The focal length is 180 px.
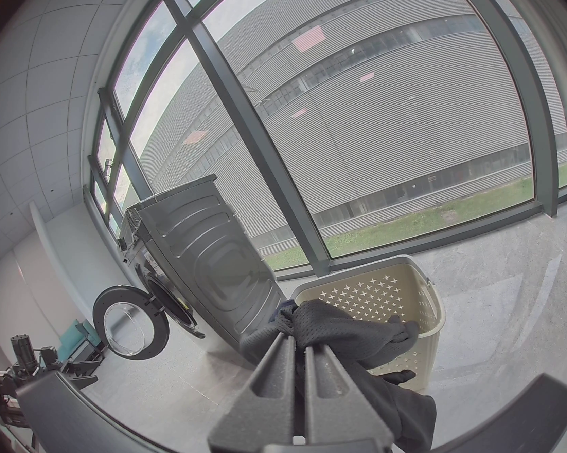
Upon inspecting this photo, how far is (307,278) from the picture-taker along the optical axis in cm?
118.9

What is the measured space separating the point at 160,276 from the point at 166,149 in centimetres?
133.8

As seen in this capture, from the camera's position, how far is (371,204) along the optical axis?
0.913 m

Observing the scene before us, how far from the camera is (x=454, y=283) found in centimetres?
52.7

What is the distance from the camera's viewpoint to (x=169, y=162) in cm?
138.9

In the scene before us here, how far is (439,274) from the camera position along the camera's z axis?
61.9 cm

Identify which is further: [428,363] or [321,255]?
[321,255]

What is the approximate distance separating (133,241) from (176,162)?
1154mm

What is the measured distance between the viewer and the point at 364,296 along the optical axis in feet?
1.590

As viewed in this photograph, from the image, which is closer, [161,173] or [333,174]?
[333,174]

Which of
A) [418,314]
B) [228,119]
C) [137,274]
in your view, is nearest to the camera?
[418,314]

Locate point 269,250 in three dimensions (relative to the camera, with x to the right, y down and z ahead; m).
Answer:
(-0.106, 0.186, 1.361)

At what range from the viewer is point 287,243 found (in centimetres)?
125.0

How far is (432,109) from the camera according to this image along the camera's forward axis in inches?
22.68

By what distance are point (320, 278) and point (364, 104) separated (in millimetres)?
827

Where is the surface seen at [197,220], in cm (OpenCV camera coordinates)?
(-32.2, -2.4, 62.6)

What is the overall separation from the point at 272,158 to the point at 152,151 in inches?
53.48
